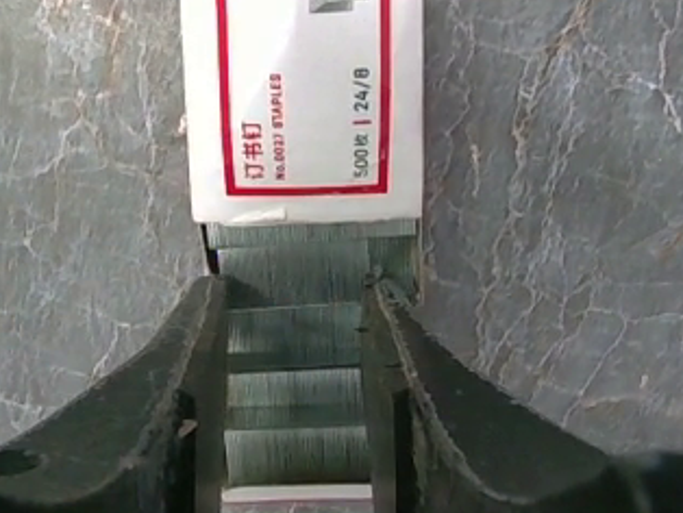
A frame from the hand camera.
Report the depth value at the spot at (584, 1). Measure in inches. 5.5 in, roughly.
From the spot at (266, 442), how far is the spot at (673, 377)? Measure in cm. approx 8.0 cm
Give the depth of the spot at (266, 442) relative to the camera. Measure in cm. It's roughly 15.8 cm from the lens.
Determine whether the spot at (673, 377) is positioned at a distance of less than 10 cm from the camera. no
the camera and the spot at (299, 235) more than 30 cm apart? no
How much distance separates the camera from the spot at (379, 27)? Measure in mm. It's 129 mm away.
